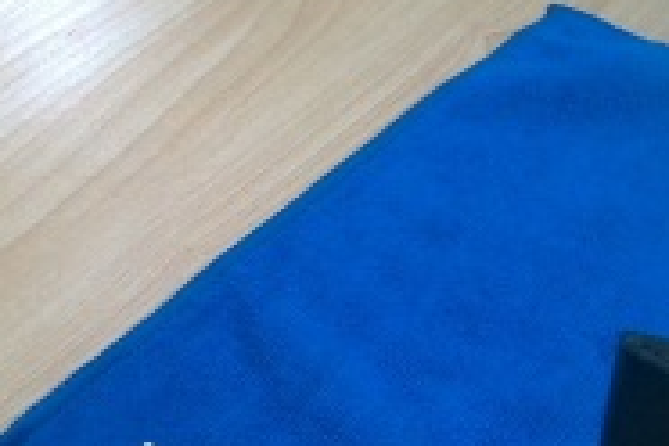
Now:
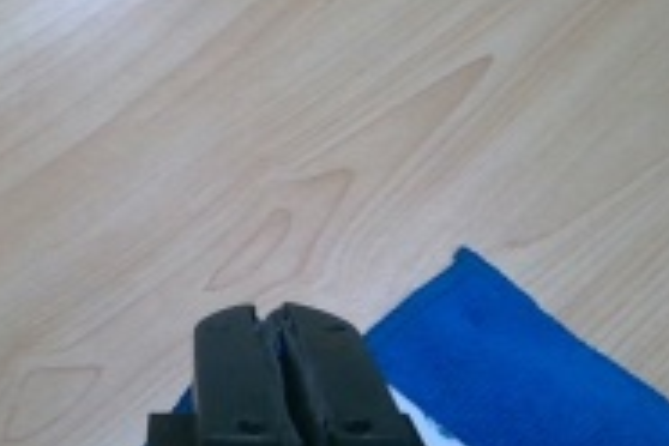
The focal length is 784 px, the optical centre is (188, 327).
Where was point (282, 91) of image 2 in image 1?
[208, 183]
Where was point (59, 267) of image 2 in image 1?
out of view
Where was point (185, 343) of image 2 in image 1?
hidden
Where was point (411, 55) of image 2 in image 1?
[329, 143]
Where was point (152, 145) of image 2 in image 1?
[85, 241]
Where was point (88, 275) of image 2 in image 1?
[24, 369]
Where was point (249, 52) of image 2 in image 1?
[176, 147]
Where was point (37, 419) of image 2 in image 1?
out of view
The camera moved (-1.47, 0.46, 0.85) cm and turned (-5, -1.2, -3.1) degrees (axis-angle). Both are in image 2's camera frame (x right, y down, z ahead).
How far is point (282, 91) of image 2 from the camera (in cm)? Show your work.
Match in image 1: (208, 183)
Lens distortion: small
Without the rotation = (208, 183) rotated by (5, 1.2, 3.1) degrees = (235, 113)
Disparity in x = 235 - 282 = -47 px
Pixels from centre = 235 - 188 = 47 px
Depth = (focal length * move right - pixels from centre * move ahead) / disparity = (784 * (-1.47) - 47 * 0.85) / (-47) = (-1152.48 - 39.95) / (-47) = -1192.43 / (-47) = 25.4 cm
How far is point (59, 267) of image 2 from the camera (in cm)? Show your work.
Match in image 1: out of view, so can't triangulate
Depth: about 22.3 cm
